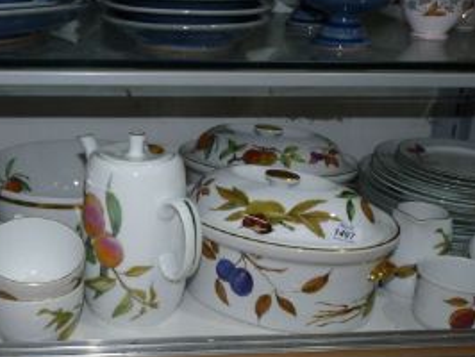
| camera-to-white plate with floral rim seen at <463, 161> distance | 1.57 meters |
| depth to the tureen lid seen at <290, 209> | 1.32 meters |
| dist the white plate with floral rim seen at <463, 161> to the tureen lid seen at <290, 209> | 0.38 meters |
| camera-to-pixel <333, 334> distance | 1.36 meters |
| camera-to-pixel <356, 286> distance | 1.34 meters |
